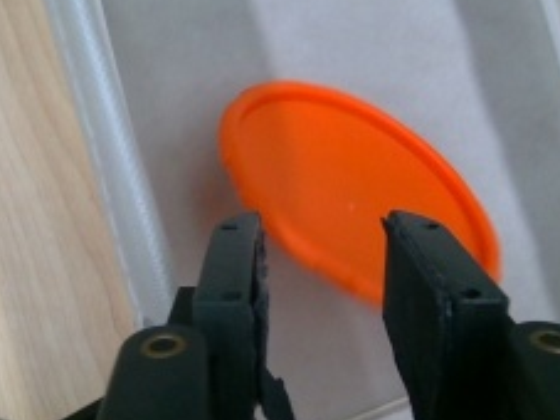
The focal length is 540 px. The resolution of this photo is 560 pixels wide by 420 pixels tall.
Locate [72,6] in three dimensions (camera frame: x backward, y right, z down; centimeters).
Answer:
(-10.3, -4.0, -3.9)

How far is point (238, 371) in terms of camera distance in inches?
3.01

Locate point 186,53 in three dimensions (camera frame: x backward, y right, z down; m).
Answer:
(-0.296, -0.052, -0.086)

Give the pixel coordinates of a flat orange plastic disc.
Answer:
(358,203)

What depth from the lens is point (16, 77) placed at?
282 mm

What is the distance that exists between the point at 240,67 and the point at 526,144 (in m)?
0.179

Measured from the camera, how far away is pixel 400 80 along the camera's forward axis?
31.6 cm

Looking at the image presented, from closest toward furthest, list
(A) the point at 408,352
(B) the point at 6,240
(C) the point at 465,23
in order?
(A) the point at 408,352 → (B) the point at 6,240 → (C) the point at 465,23

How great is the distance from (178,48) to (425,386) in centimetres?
25.7

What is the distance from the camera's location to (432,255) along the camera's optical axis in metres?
0.085

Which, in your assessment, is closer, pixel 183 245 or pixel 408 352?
pixel 408 352

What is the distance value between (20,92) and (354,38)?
0.610 feet

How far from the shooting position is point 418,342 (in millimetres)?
83

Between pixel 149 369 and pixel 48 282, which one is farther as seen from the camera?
pixel 48 282

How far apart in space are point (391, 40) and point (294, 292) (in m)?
0.157

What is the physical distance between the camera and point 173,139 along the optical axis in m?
0.293

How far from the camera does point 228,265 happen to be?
8.7 cm

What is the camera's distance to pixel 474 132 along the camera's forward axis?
1.057 ft
